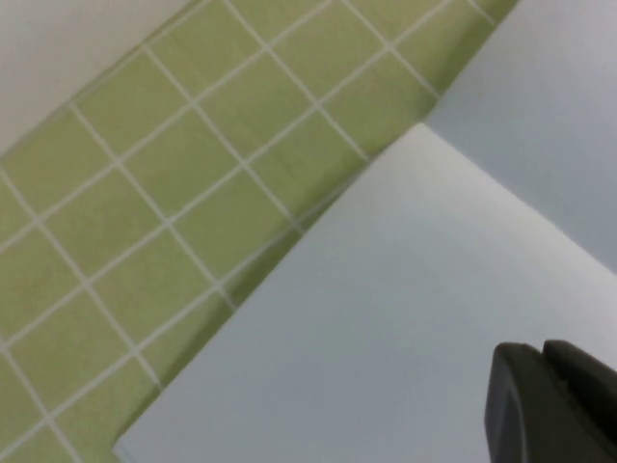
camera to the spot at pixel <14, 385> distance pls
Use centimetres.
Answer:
27.3 cm
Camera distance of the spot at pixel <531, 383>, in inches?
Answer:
3.6 in
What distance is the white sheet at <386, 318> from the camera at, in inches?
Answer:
10.7 in
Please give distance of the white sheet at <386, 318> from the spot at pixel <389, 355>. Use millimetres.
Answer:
17 mm
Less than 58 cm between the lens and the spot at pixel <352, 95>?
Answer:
Yes
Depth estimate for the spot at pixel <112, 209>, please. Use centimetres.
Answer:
29.6 cm
